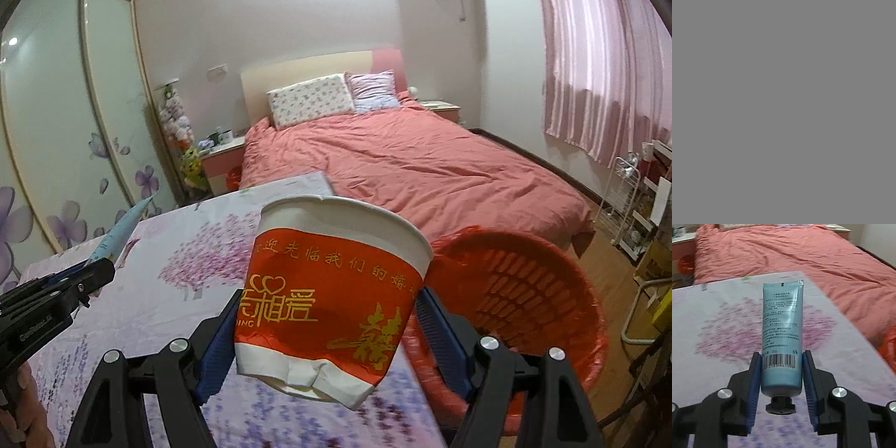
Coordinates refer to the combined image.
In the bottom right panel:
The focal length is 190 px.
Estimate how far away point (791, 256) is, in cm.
128.2
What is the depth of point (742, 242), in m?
1.466
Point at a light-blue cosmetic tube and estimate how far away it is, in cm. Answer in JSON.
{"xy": [782, 333], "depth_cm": 11.5}
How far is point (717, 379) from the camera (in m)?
0.246
